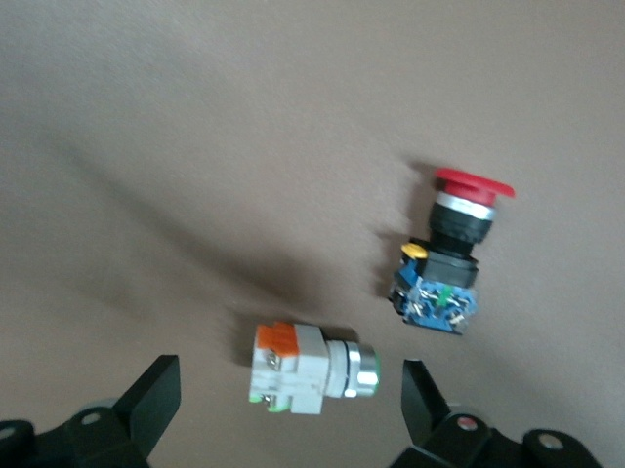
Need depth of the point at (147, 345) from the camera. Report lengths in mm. 198
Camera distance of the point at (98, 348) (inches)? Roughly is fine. 8
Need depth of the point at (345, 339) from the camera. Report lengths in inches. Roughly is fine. 8
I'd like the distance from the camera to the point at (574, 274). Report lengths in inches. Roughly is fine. 9
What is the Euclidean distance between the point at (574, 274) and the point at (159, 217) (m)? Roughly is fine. 0.23
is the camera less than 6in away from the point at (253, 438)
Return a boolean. false
